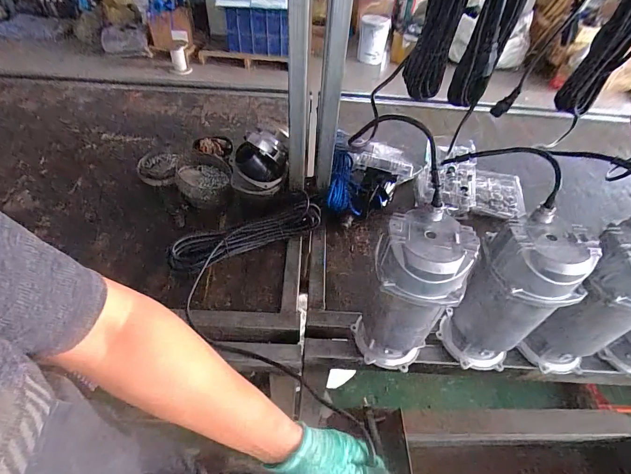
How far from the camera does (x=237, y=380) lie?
394 millimetres

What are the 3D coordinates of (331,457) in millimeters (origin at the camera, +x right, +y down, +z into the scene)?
(18, 251, 395)

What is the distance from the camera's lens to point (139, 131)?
1.227 m

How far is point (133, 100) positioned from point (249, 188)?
29.43 inches

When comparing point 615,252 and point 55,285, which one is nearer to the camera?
point 55,285

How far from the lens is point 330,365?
2.236ft

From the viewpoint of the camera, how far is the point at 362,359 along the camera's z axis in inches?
25.55

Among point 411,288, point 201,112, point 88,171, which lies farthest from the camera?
point 201,112

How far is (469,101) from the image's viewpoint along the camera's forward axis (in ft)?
2.189

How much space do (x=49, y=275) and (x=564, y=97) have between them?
2.752 feet

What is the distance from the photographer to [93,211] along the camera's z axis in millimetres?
925

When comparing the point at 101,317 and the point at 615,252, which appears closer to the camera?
the point at 101,317

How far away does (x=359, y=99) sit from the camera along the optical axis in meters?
1.345

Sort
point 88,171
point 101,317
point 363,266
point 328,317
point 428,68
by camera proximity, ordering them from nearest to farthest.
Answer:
point 101,317
point 428,68
point 328,317
point 363,266
point 88,171

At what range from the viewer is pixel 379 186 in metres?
0.884

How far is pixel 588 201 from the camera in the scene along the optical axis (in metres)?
1.091

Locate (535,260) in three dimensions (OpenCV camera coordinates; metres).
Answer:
(0.294, 0.032, 0.463)

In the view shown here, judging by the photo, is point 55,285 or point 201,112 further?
point 201,112

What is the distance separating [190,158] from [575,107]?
3.049 ft

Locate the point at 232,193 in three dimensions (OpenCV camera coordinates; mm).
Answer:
(-209, -111, 877)

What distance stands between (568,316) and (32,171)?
1.341 meters

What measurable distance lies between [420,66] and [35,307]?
638 mm

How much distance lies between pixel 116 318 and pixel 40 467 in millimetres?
164
